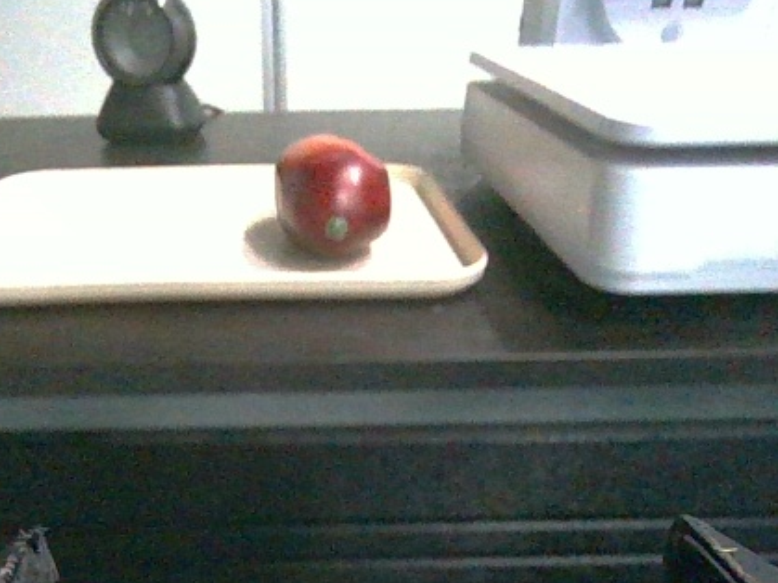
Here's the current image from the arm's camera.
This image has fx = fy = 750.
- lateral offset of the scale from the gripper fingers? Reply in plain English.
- To be in line with the scale, the fingertips should slide 146 millimetres to the right.
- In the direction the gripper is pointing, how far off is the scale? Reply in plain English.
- Measured along the approach axis, the fingertips are short of the scale by 227 millimetres.
